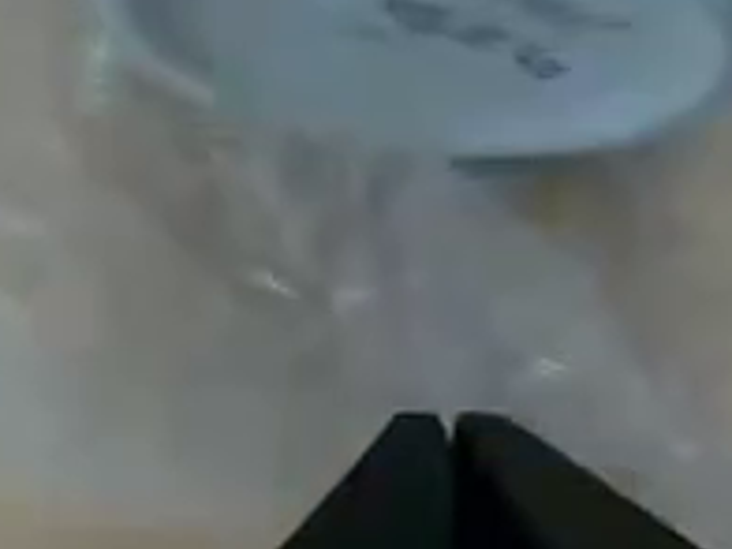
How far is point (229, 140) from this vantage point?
0.15 metres

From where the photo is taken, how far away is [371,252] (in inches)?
6.03

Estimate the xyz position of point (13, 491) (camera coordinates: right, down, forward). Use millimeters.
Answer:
(-41, 25, 140)

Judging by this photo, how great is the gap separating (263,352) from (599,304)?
0.142 feet

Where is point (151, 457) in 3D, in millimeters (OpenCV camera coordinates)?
(-26, 22, 143)

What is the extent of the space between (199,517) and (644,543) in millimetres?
75

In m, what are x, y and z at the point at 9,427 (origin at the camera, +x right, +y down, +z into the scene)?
(-0.042, 0.018, 0.142)

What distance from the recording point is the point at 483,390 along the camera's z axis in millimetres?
150

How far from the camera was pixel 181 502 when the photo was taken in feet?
0.47

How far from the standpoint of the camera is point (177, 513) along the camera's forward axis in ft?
0.47

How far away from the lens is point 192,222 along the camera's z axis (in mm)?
151

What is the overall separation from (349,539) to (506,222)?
84mm

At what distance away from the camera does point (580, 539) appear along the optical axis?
3.12 inches

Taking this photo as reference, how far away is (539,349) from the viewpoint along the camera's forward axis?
0.15 metres

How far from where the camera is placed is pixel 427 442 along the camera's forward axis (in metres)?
0.10
